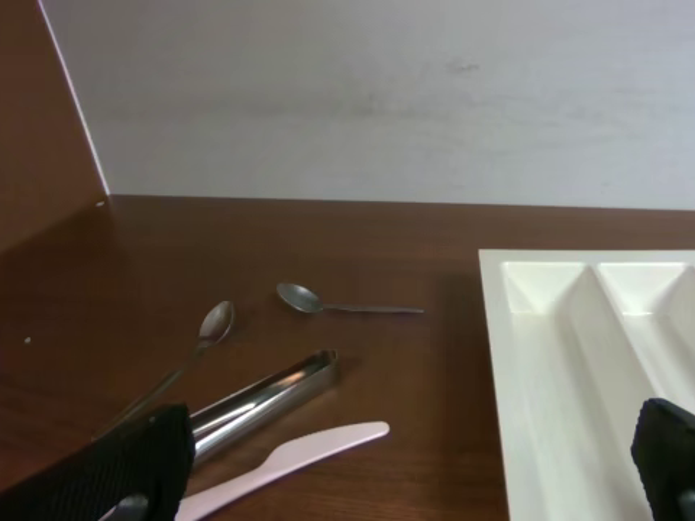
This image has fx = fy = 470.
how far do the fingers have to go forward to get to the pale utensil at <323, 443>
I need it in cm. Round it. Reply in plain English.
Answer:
Along the tool axis, the pale utensil at <323, 443> sits beyond the tool tip by 14 cm.
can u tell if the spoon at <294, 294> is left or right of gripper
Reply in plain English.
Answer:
The spoon at <294, 294> lies to the gripper's left.
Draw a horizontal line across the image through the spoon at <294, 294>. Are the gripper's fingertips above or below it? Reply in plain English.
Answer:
In the image, the gripper's fingertips are below the spoon at <294, 294>.
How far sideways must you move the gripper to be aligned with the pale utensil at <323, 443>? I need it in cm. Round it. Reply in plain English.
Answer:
Measured left/right from the fingertips, the pale utensil at <323, 443> sits 6 cm left.
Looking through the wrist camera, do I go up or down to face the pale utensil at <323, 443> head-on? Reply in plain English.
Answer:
To aim directly at the pale utensil at <323, 443>, the end effector must shift, in its own camera frame, down.
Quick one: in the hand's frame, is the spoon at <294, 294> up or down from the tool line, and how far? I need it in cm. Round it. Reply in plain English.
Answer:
In the end effector's frame, the vertical correction needed to align with the spoon at <294, 294> is 14 cm down.
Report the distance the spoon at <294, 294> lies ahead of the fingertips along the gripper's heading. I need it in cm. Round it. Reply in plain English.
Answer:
In the gripper's forward direction, the gap from the tips to the spoon at <294, 294> measures 29 cm.
